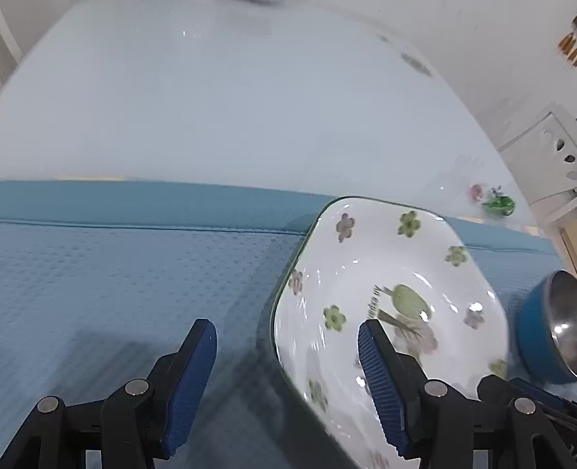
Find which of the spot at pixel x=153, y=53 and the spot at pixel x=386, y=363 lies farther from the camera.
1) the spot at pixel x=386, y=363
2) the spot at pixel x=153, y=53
2) the spot at pixel x=153, y=53

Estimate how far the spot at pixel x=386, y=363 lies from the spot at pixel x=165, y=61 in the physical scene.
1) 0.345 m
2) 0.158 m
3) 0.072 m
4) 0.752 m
1) 0.345 m

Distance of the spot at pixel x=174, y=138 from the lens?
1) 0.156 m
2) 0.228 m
2) 0.228 m

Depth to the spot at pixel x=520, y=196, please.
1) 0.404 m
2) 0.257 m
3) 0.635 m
1) 0.404 m

